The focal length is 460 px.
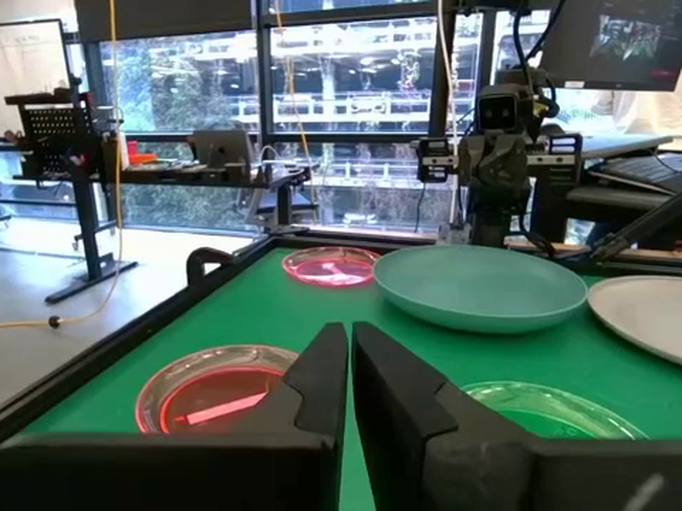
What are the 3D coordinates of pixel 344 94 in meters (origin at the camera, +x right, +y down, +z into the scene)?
(0.017, -1.016, 2.921)

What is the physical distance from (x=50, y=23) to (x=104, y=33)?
41.8 cm

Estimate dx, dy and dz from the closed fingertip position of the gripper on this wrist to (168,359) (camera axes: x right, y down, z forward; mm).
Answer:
(-175, 85, 339)

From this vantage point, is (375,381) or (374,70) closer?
(375,381)

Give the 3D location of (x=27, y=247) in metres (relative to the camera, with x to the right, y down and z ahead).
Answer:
(-2.325, -0.058, 3.212)

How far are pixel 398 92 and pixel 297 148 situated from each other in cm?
73.3

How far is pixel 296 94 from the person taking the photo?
9.784ft

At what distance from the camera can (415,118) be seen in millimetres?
2871

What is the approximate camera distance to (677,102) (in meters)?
1.764

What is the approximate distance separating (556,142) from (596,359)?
0.247 m

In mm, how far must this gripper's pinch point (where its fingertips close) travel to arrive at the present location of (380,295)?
507

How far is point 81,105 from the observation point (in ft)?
6.669

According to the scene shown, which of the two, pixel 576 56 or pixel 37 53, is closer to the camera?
pixel 576 56

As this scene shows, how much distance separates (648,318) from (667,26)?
0.814 metres

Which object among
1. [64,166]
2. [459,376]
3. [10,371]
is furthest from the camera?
[64,166]

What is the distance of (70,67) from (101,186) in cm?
97.1

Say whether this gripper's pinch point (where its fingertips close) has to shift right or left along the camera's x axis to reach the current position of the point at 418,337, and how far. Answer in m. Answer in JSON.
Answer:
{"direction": "right", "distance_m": 0.082}

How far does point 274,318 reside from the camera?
0.541m

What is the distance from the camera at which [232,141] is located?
7.295 feet

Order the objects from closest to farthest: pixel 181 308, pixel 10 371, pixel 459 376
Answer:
pixel 459 376 < pixel 181 308 < pixel 10 371

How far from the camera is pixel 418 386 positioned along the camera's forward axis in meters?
0.073

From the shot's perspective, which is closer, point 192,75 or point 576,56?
point 576,56

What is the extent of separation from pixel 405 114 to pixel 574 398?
2.678 m

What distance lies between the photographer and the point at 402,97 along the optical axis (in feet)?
9.360

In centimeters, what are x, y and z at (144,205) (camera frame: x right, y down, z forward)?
(-149.3, -38.2, 337.4)

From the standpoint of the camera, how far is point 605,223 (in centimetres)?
96.3

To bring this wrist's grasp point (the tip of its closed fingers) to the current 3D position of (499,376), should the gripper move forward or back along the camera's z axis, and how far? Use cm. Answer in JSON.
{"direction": "forward", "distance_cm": 32.9}
